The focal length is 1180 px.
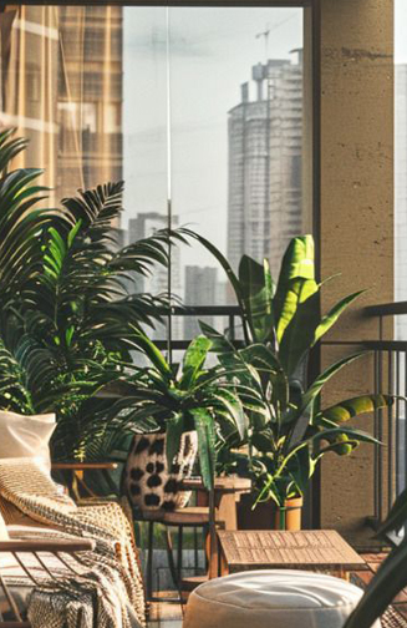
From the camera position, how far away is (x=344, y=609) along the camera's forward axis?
3183 millimetres

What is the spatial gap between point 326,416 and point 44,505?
2018 mm

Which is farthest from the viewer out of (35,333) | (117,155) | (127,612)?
(117,155)

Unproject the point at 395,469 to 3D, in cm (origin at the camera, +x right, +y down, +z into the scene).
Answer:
(90, 73, 555)

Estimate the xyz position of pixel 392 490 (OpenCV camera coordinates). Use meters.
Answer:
(0.90, 0.84, 5.64)

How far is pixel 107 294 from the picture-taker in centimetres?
531

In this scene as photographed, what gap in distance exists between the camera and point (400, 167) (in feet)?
19.6

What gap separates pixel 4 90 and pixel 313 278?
6.20 ft

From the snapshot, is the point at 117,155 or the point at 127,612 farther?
the point at 117,155

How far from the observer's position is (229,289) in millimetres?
5917

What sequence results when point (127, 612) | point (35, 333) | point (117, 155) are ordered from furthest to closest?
point (117, 155)
point (35, 333)
point (127, 612)

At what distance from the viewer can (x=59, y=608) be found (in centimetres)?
273

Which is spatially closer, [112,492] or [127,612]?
[127,612]

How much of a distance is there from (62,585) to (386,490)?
3091 millimetres

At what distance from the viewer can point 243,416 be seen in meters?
4.79

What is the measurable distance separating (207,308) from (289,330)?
0.85 metres

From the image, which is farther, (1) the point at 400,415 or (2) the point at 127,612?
(1) the point at 400,415

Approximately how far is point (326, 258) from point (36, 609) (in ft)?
11.0

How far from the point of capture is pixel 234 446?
5014mm

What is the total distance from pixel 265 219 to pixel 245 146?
15.1 inches

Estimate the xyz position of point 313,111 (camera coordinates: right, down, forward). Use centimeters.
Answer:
(54, -101, 594)

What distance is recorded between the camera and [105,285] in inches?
215

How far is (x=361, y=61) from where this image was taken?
231 inches
